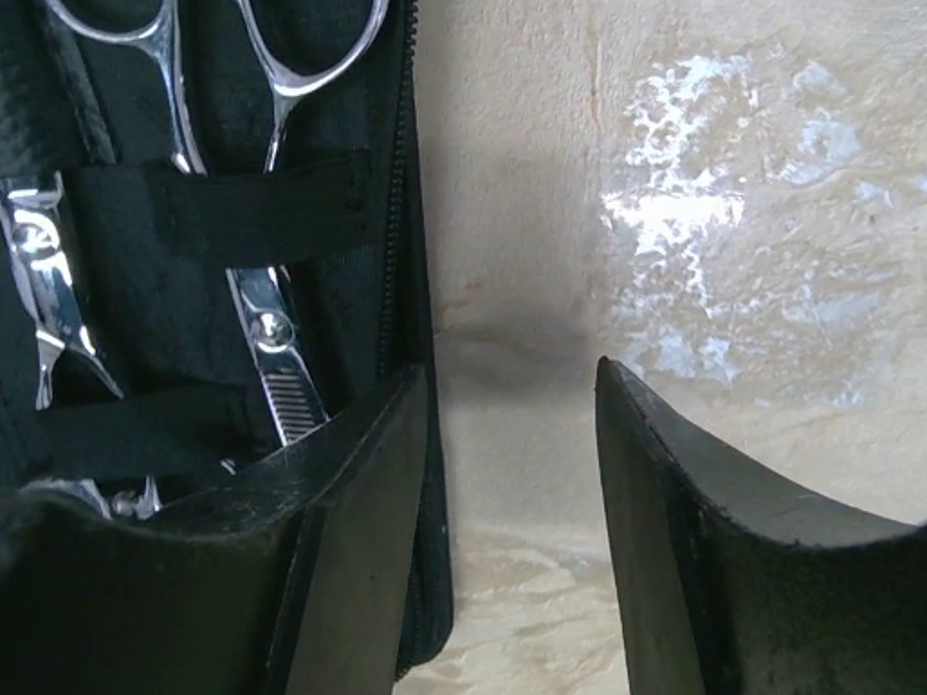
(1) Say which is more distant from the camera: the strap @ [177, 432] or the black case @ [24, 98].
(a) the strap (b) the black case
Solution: a
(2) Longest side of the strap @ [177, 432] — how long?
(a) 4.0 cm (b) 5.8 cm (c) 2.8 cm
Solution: a
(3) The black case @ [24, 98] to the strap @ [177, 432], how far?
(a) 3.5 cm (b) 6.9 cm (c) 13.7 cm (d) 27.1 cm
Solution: b
